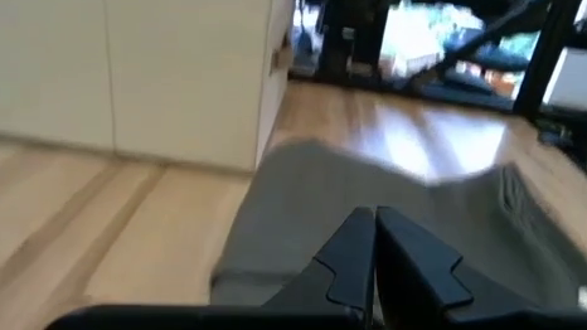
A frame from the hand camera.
Query: Hey, which is nearer the camera, the spot at (280, 9) or the spot at (178, 290)? Tell me briefly.
Result: That would be the spot at (178, 290).
Query: From where the camera stands, is the spot at (459, 228) or the spot at (165, 295) closer? Tell me briefly.
Result: That's the spot at (165, 295).
Query: From the camera, how far is the spot at (81, 197) (inches)? Tell me briefly.
Result: Estimated at 14.0 inches.
